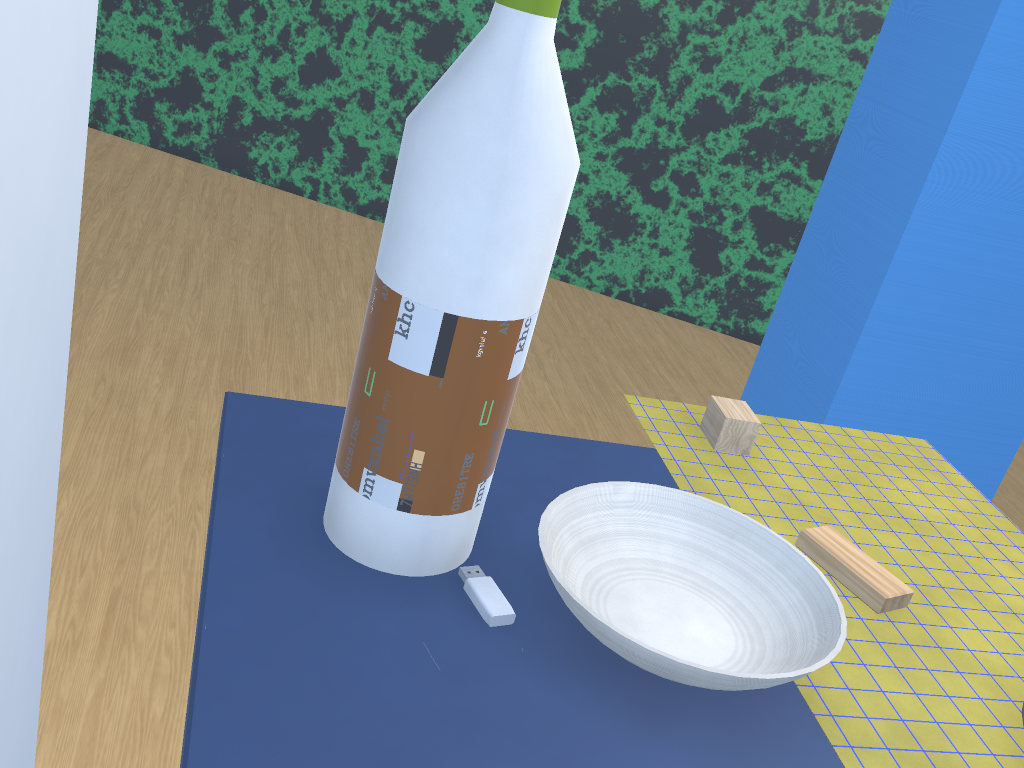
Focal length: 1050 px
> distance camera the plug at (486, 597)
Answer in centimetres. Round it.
56
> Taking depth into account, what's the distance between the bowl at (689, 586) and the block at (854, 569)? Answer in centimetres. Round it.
12
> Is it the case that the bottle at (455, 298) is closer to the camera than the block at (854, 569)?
Yes
